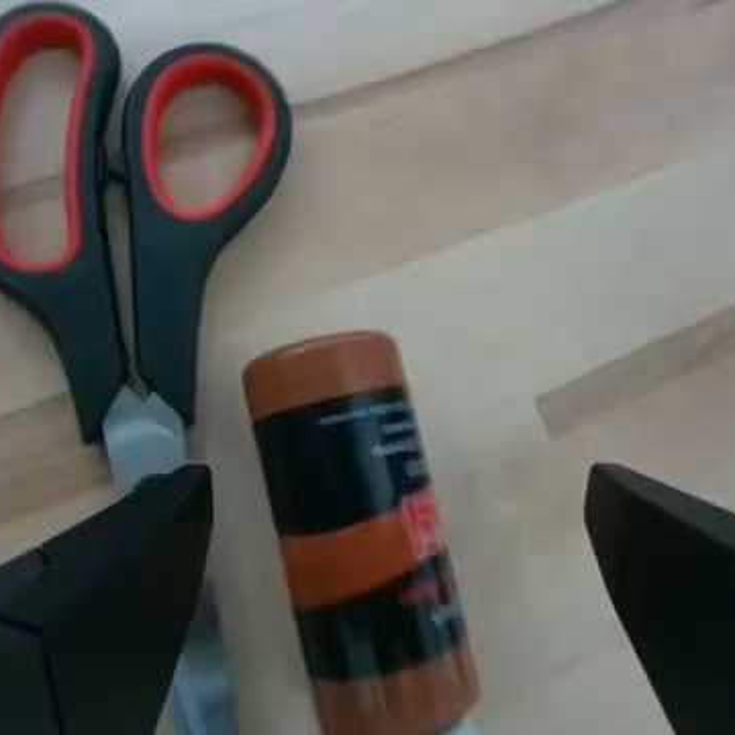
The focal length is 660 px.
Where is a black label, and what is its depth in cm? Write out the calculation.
Location: (341, 462)
Edges: (268, 480), (417, 444)
Size in the image = √((417 - 268)² + (480 - 444)²) = 153 px
Physical size ≈ 3.0 cm
Depth = focal length · physical size / size in the image = 660 · 3.0 / 153 = 12.9 cm
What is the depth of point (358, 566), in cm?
12.1
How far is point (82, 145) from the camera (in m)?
0.15
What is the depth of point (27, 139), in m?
0.15
